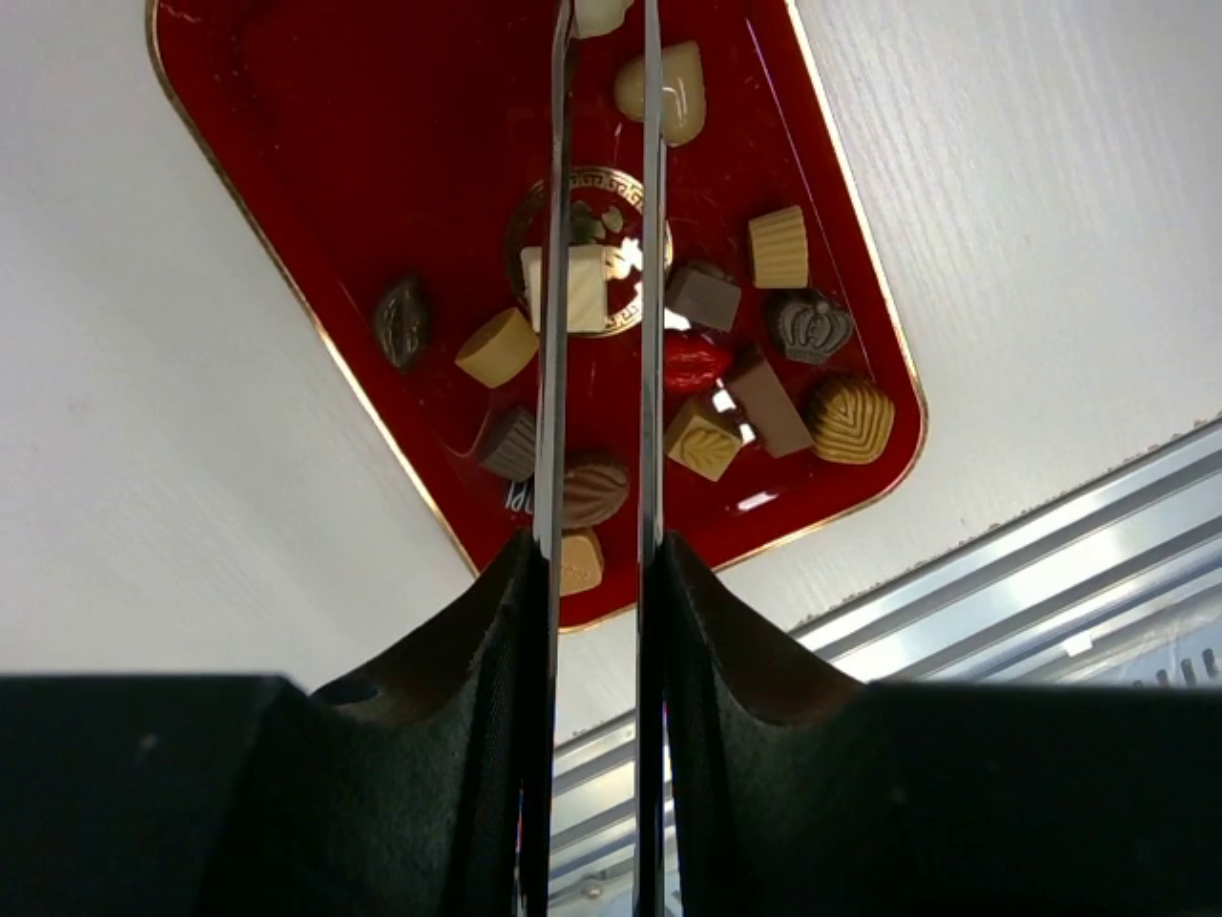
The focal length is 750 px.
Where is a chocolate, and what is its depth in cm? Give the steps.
Position in the image: (753, 383)
Endpoints: (739, 360), (795, 451)
Span in pixels = √((795 − 739)² + (451 − 360)²) = 107 px
Actual span ≈ 3.6 cm
Distance = focal length × actual span / span in pixels = 750 × 3.6 / 107 = 25.2 cm
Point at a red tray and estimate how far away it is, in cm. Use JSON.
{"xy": [375, 128], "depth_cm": 22.8}
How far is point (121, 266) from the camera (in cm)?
24.0
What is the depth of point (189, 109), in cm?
20.7
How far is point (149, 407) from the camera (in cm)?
25.8
